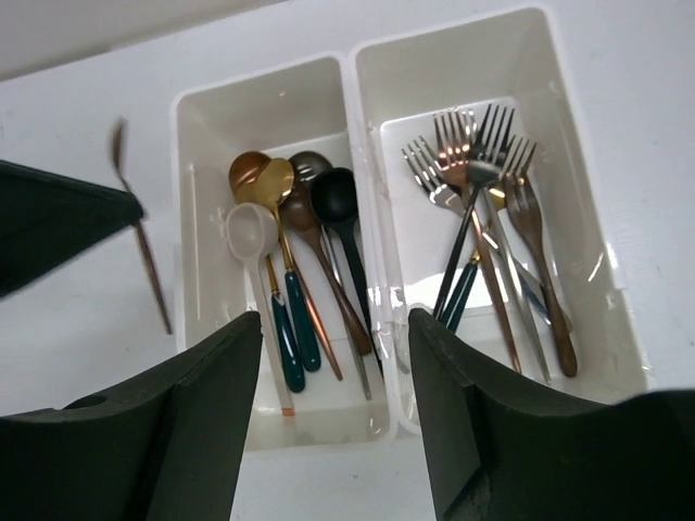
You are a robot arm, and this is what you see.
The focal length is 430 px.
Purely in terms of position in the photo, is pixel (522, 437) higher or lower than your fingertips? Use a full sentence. In the photo, pixel (522, 437) appears lower than the fingertips.
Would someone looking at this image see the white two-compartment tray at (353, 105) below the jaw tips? No.
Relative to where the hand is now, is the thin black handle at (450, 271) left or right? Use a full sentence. The thin black handle at (450, 271) is positioned to the gripper's right.
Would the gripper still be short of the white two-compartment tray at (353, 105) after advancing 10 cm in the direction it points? yes
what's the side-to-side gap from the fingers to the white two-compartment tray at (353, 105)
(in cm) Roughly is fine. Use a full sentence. The arm's lateral step to align the jaws with the white two-compartment tray at (353, 105) is 1 cm to the right.
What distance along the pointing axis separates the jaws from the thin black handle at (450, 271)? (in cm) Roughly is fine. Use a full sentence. The gripper's remaining advance to be level with the thin black handle at (450, 271) is 13 cm.
